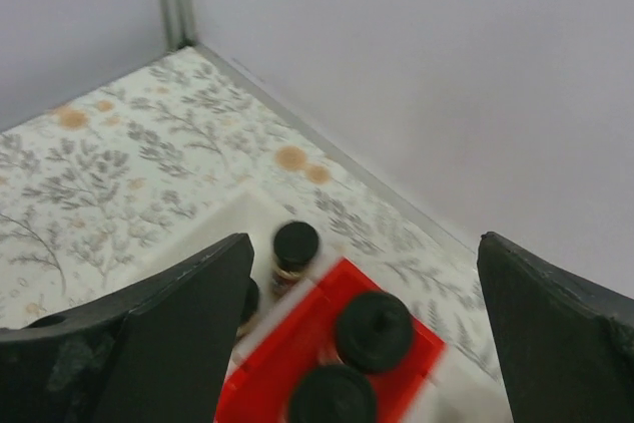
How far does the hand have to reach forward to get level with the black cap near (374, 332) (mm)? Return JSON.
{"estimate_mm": 43}

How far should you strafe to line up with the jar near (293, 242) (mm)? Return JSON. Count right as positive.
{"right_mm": -58}

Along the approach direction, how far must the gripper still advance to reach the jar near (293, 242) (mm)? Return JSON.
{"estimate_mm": 116}

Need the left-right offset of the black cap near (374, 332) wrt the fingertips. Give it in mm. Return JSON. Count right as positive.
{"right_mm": 8}

